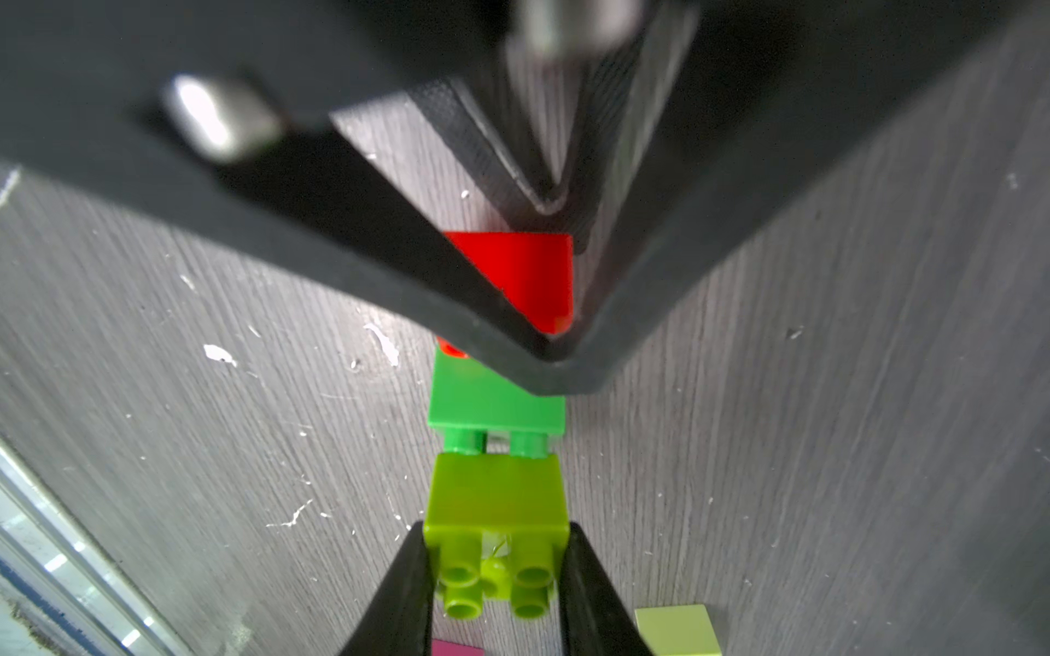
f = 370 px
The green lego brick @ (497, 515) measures 3.1 cm across.
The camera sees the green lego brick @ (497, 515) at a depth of 8.1 cm.
